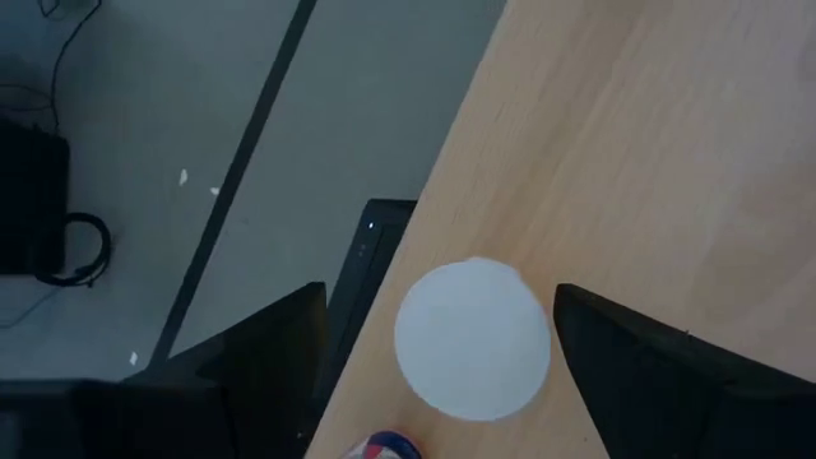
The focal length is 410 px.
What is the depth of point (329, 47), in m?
1.349
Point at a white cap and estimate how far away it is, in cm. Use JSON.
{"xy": [473, 338], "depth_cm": 11.3}
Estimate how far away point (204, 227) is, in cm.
142.4
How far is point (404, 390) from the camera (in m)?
0.187
